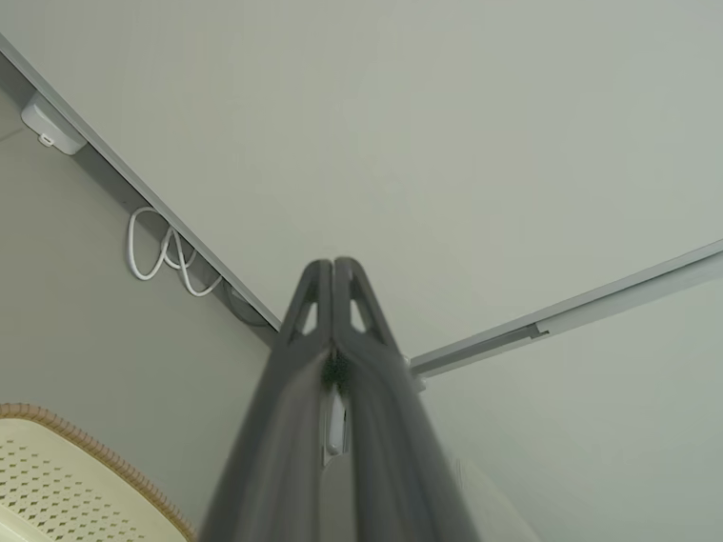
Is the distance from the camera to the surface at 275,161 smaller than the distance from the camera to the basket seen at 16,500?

nope

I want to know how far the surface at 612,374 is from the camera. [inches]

roughly 38.3 inches

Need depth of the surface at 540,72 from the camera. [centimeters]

roughly 61.3 centimeters

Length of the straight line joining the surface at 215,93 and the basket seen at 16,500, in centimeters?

roughly 52.7 centimeters

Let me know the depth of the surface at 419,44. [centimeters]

roughly 59.4 centimeters

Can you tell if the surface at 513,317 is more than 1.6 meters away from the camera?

nope

